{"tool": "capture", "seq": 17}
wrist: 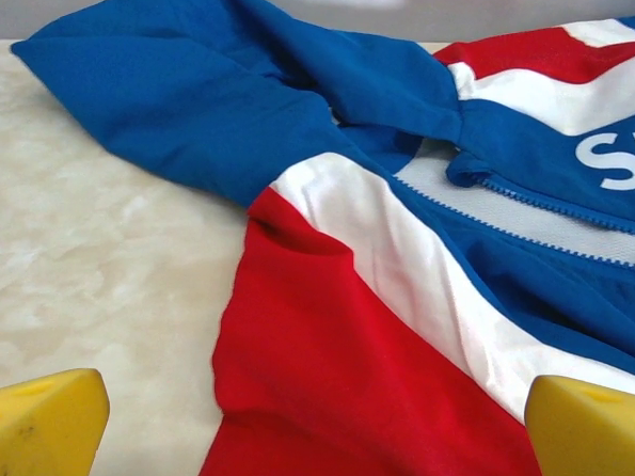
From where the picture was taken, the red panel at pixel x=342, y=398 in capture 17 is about 14 cm away.
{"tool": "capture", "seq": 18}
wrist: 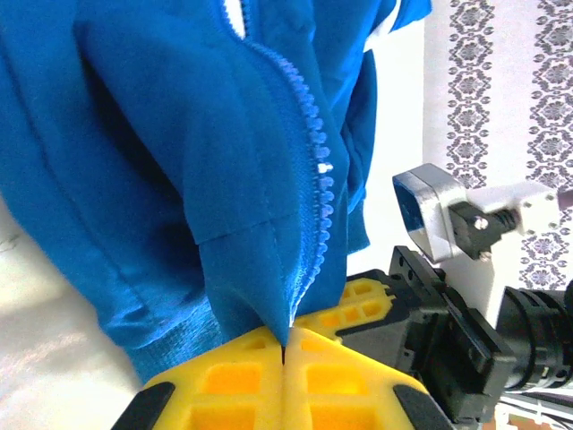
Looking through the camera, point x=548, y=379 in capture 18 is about 19 cm away.
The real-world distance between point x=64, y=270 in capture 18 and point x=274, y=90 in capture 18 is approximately 8 cm.
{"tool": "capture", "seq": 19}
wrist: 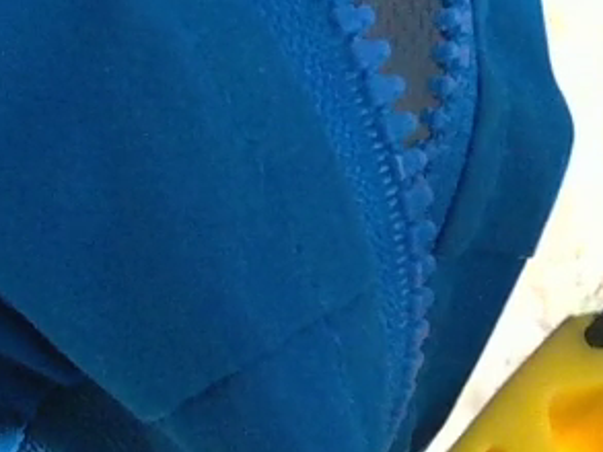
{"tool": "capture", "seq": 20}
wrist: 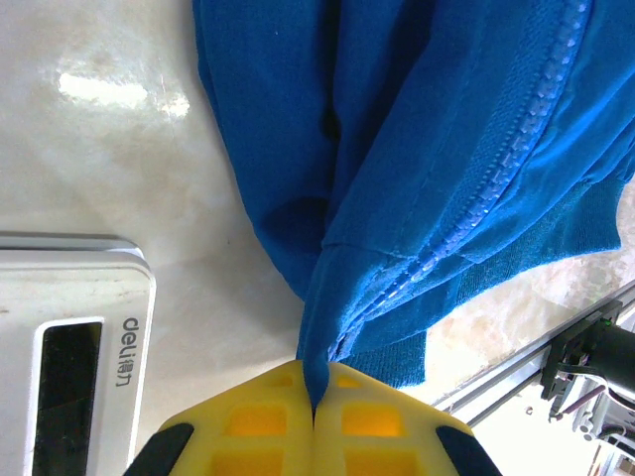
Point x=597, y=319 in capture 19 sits 11 cm from the camera.
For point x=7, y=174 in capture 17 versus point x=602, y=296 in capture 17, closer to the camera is point x=602, y=296 in capture 17.
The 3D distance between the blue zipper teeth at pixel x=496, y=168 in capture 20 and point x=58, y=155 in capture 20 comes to 9 cm.
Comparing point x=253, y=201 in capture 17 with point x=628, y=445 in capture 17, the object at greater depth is point x=253, y=201 in capture 17.
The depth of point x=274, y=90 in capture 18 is 9 cm.
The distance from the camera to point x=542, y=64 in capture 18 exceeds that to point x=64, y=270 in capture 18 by 48 cm.
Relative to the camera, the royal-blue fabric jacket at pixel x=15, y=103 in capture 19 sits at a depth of 7 cm.
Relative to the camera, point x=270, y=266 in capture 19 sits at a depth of 7 cm.
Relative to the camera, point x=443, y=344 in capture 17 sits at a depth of 15 cm.
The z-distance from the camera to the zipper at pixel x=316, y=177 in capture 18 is 9 cm.
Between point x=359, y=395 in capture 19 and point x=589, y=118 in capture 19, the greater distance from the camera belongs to point x=589, y=118 in capture 19.
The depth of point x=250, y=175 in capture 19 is 7 cm.
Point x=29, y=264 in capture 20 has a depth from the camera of 7 cm.
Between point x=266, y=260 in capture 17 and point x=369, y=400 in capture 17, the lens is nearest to point x=369, y=400 in capture 17.
